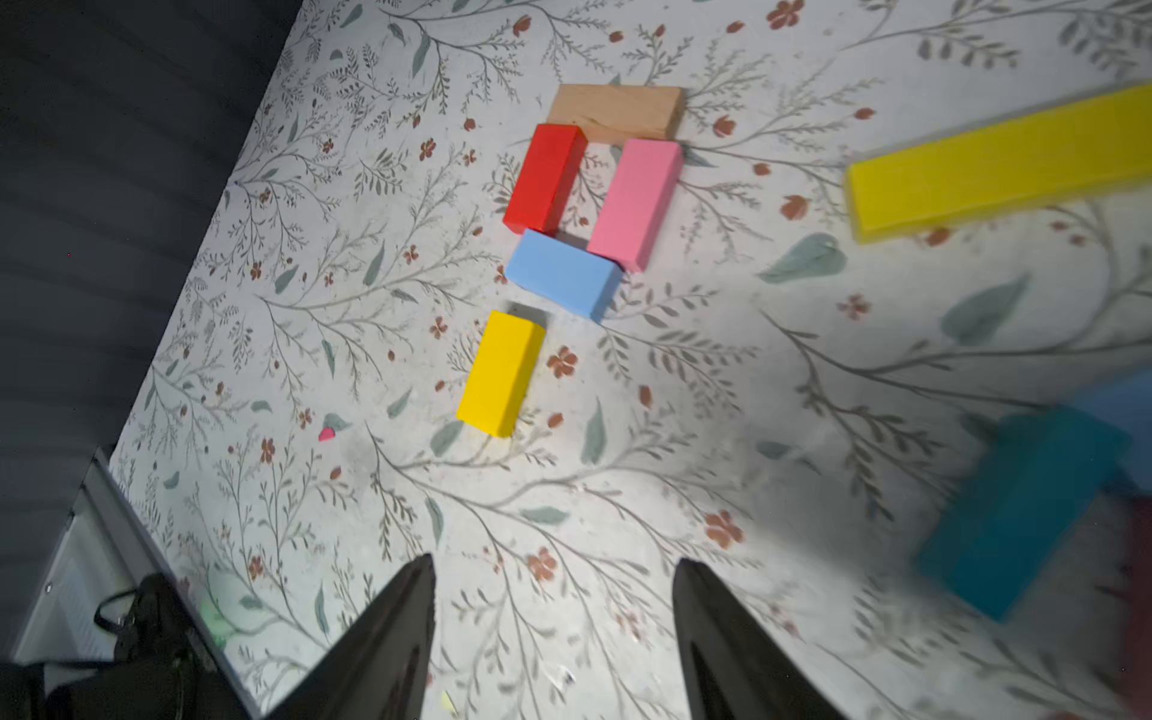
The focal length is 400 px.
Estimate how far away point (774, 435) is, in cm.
16.9
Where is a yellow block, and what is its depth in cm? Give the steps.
Location: (501, 373)
Edge pixels: (473, 365), (529, 384)
Size in the image = √((529 − 473)² + (384 − 365)²) = 59 px
True size ≈ 3.3 cm
Depth = focal length × true size / size in the image = 400 × 3.3 / 59 = 22.4 cm
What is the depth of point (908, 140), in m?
0.170
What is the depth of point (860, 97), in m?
0.181
